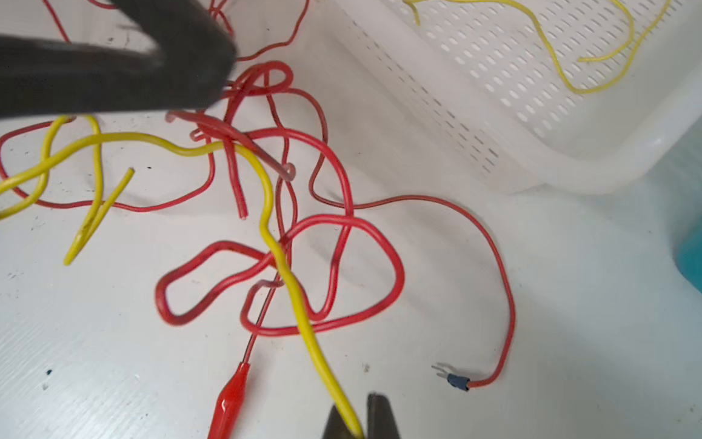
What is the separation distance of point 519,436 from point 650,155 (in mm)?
153

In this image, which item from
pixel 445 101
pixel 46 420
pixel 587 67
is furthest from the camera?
pixel 587 67

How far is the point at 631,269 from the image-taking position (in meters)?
0.26

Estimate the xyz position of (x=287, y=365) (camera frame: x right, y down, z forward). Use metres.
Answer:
(-0.036, 0.077, 0.241)

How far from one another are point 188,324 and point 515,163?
19.9cm

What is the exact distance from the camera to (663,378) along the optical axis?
24.0 centimetres

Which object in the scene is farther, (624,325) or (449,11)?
(449,11)

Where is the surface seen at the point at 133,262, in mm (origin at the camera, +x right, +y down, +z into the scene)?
(-135, 24, 259)

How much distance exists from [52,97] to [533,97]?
300 millimetres

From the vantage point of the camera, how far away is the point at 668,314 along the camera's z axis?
251 millimetres

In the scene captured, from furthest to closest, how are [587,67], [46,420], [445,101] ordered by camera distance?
[587,67]
[46,420]
[445,101]

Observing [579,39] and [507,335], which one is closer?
[507,335]

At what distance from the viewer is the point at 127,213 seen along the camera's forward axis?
0.27m

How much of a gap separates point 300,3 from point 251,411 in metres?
0.29

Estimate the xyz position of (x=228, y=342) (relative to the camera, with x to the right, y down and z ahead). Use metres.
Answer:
(-0.071, 0.066, 0.244)

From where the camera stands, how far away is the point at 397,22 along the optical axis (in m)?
0.19

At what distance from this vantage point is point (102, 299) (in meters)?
0.25

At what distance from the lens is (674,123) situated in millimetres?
171

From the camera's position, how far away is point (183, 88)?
0.09 meters

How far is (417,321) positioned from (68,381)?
0.657 ft

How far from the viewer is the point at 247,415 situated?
0.23 m

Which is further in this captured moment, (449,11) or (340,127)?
(449,11)

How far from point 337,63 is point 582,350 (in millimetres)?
247
